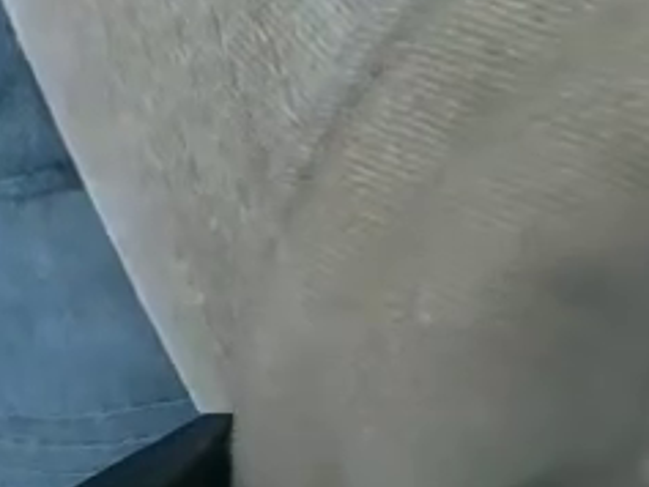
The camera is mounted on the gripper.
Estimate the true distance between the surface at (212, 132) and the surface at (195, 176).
0.5 cm
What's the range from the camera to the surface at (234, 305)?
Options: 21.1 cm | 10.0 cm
10.0 cm
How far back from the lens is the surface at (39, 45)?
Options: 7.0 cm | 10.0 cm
10.0 cm
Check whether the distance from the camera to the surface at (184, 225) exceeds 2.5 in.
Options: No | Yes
Yes
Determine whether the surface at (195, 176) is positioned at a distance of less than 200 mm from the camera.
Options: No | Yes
Yes
